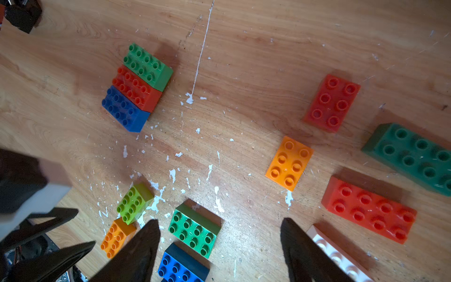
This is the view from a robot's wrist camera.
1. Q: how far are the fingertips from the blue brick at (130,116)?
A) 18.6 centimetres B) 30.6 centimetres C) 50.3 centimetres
A
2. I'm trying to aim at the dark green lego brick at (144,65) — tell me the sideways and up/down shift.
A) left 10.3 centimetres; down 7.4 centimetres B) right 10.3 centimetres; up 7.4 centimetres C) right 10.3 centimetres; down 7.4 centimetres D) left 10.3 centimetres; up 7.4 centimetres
D
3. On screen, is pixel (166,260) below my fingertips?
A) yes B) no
A
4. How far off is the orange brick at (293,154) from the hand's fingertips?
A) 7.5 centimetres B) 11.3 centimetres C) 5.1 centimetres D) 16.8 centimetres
B
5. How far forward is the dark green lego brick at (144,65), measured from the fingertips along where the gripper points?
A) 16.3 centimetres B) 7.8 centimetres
A
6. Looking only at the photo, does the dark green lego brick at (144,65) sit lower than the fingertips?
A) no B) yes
A
